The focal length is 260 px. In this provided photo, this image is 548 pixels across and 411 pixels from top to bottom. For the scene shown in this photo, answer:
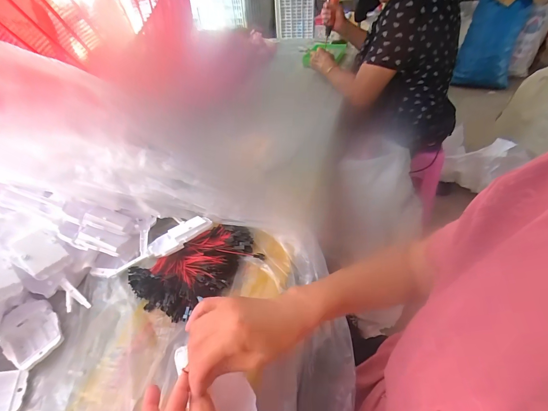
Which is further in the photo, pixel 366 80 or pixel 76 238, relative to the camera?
pixel 366 80

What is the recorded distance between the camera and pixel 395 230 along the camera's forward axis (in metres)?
0.870

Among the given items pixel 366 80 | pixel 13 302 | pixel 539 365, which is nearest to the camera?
pixel 539 365

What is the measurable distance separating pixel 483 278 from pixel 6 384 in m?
0.524

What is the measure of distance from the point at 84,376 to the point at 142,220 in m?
0.245

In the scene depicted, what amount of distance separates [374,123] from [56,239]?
93.8 centimetres

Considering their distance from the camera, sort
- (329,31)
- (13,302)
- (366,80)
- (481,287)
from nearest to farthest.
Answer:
(481,287) → (13,302) → (366,80) → (329,31)

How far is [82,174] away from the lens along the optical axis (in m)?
0.393

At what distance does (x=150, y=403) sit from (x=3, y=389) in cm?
21.5

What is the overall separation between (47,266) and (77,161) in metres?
0.157

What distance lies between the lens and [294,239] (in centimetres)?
42.2

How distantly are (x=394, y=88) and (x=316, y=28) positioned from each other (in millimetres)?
1002

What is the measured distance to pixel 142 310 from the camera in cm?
37.9

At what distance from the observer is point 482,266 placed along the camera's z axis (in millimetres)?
197

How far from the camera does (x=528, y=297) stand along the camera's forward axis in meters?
0.156

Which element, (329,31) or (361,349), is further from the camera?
(329,31)

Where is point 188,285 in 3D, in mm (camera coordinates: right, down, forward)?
(-121, 114, 375)

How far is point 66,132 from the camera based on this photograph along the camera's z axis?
16.43 inches

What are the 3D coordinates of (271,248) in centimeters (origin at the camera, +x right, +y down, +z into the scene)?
(-0.4, 7.3, 44.3)

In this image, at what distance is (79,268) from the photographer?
40.6 centimetres

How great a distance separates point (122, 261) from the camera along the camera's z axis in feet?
1.391

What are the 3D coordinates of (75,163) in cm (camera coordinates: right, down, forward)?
(-29.7, -6.2, 39.5)

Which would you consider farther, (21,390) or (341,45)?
(341,45)
